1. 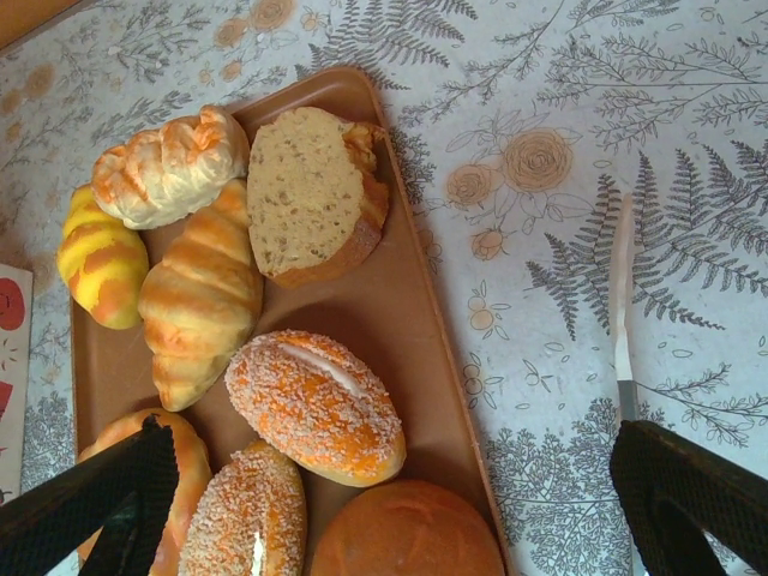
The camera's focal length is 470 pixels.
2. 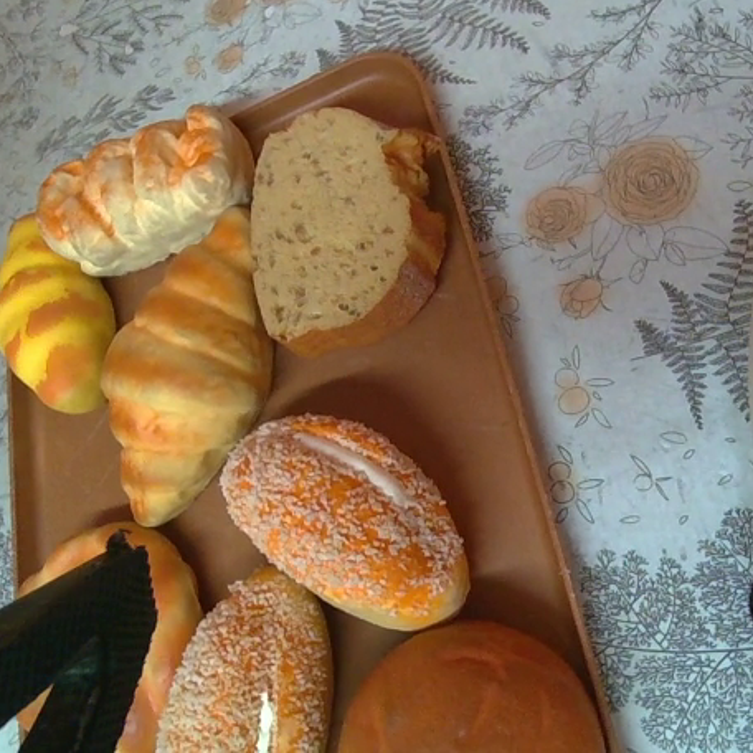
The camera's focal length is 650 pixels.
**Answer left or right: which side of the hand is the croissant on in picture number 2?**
left

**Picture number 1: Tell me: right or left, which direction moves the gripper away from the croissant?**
right

